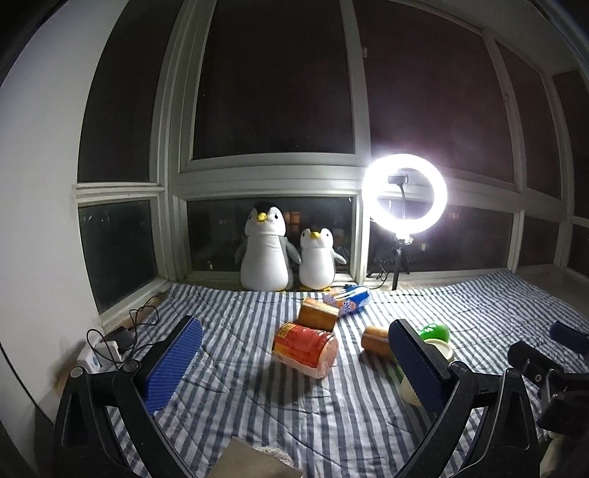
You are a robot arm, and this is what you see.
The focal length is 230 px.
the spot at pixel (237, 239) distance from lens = 0.881 metres
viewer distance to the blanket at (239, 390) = 0.332 metres
